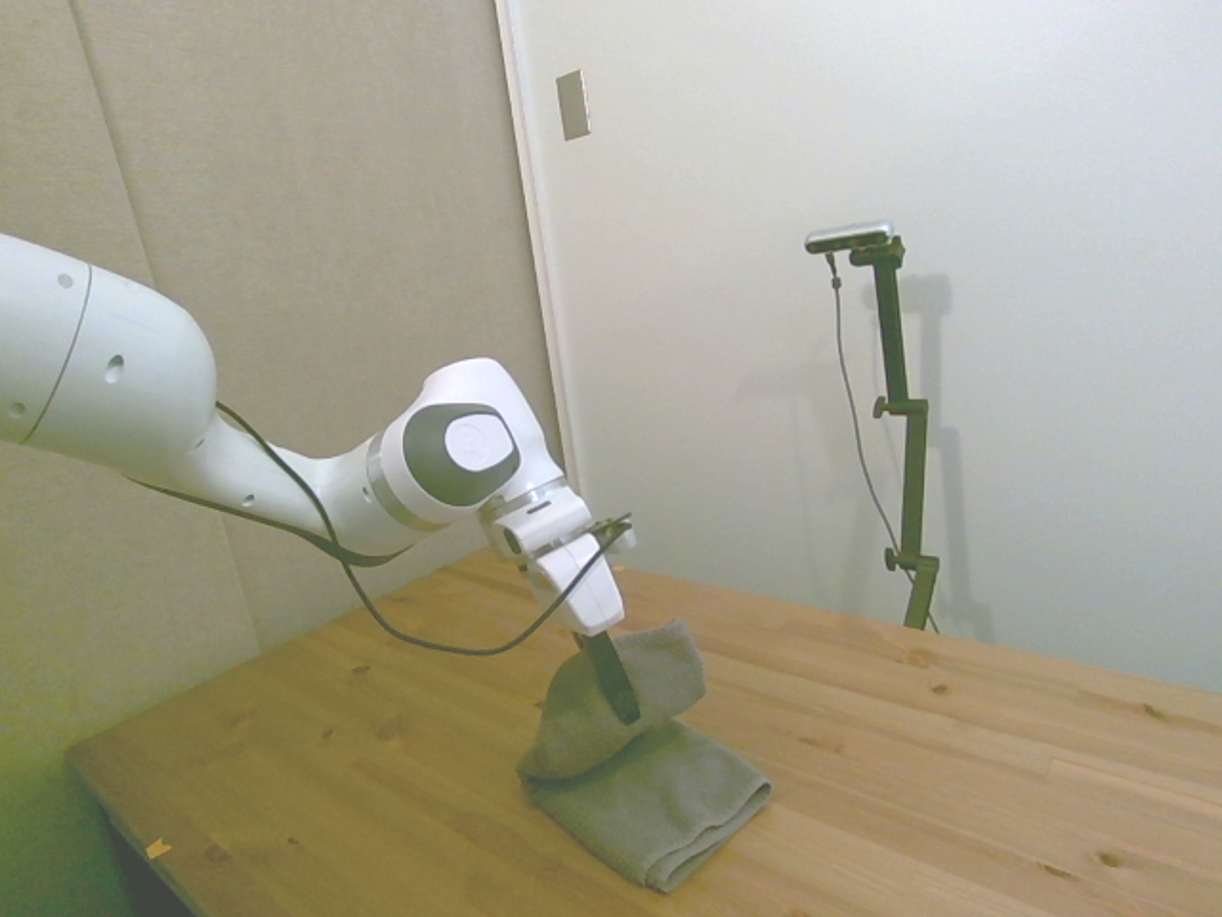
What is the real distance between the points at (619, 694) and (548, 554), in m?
0.16
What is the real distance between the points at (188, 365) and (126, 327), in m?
0.04
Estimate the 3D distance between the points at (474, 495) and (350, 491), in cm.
10.3
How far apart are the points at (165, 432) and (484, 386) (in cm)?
26.1
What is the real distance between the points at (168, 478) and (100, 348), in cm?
11.7
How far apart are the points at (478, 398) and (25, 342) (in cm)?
31.4
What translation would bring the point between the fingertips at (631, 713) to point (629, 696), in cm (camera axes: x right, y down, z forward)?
-0.2, -1.8, -0.8
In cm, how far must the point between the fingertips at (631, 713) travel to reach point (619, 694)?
2.6
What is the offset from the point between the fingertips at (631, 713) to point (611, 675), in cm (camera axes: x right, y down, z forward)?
-1.7, -3.8, -1.4
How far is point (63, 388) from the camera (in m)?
0.39
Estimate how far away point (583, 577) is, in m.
0.59
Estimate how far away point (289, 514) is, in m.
0.59
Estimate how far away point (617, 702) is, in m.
0.67
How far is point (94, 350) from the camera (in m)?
0.40
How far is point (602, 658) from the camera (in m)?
0.66
